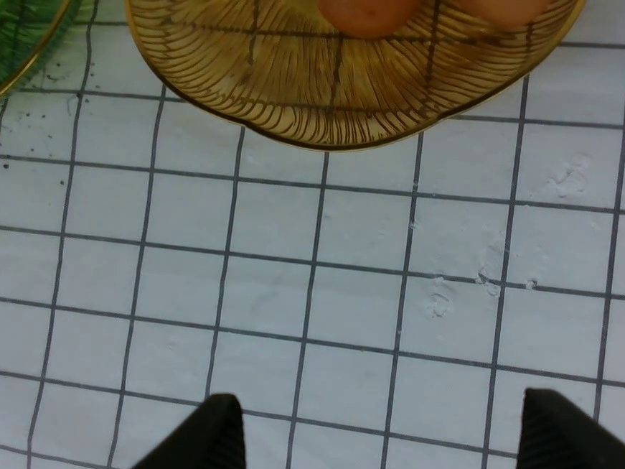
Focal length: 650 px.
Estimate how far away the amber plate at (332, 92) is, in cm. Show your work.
Physical size ~ 17.5 cm
Opposite edges: (157, 75), (524, 75)
Size in the image = 524 - 157 = 367 px
Depth = focal length * physical size / size in the image = 650 * 17.5 / 367 = 31.0 cm
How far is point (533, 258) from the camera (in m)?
0.314
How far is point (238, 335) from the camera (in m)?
0.341
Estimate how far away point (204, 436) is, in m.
0.097
